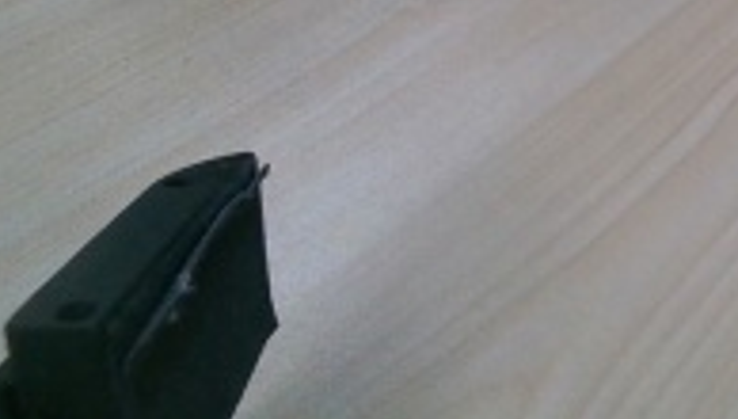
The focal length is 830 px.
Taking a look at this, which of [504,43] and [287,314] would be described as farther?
[504,43]

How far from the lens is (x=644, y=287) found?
162mm

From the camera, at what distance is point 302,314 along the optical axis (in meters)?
0.15

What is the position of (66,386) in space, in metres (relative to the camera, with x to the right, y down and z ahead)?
(-0.023, 0.014, 0.069)

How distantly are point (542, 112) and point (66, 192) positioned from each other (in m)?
0.10

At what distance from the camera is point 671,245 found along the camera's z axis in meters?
0.17

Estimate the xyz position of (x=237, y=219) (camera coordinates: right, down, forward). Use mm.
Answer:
(-14, 1, 91)

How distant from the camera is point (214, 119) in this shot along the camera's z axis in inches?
6.49

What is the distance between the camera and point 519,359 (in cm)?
15.2

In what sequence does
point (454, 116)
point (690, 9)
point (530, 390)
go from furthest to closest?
point (690, 9) → point (454, 116) → point (530, 390)

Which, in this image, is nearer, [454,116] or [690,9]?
[454,116]

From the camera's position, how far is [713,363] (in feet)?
0.52

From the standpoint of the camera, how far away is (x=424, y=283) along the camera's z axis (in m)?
0.16

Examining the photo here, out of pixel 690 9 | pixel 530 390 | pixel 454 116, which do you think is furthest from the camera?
pixel 690 9

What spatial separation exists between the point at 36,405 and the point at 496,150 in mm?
117

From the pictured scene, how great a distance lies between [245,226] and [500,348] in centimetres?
7.5

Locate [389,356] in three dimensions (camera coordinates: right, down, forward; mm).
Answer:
(4, 26, 149)

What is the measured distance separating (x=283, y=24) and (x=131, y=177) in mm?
46

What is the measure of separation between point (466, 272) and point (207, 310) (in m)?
0.08

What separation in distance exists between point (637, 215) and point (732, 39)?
61 millimetres

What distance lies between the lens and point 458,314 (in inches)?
6.08

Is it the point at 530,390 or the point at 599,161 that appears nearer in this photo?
the point at 530,390

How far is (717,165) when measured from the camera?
178mm
